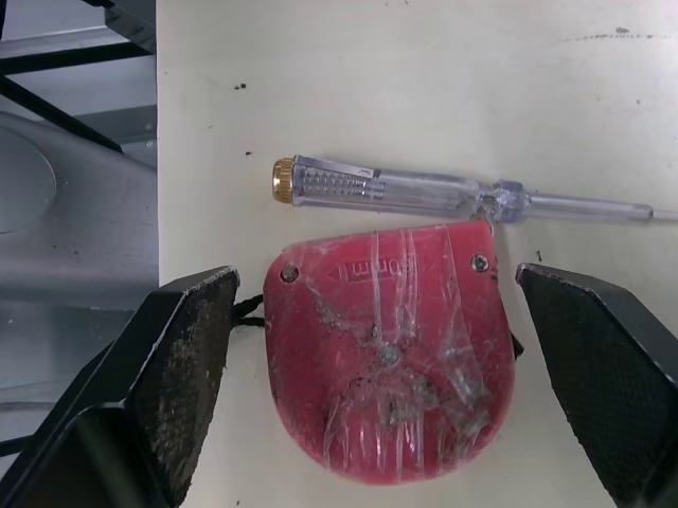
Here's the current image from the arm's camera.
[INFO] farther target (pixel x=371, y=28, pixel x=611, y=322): Pixel x=371, y=28.
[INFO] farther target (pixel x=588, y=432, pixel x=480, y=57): Pixel x=480, y=57.
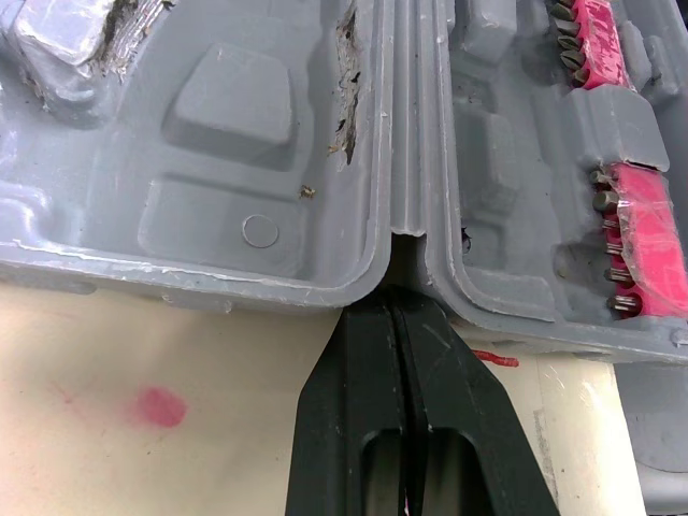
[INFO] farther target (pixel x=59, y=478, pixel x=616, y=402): Pixel x=616, y=402.
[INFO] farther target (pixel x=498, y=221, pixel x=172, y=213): Pixel x=498, y=221.
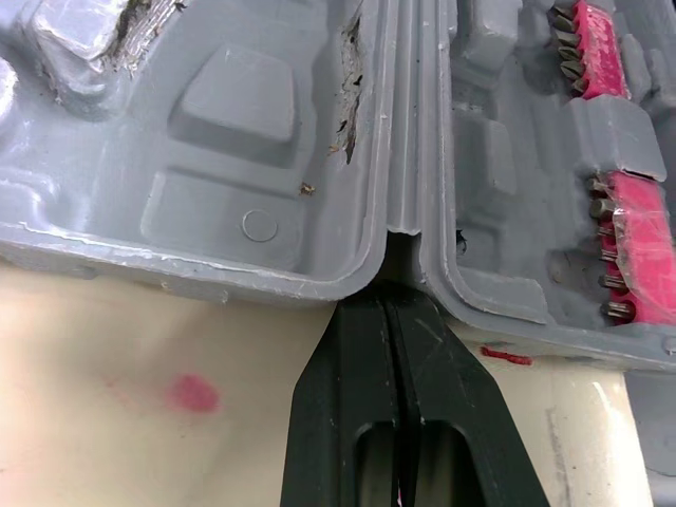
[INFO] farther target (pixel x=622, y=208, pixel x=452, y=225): Pixel x=622, y=208.
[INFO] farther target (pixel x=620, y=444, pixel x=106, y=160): Pixel x=620, y=444.
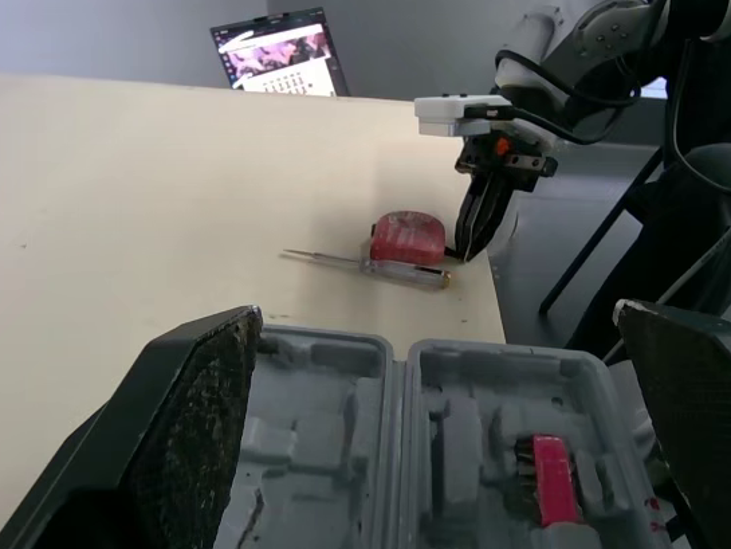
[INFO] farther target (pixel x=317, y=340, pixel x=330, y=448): Pixel x=317, y=340.
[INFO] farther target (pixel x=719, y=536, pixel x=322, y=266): Pixel x=322, y=266.
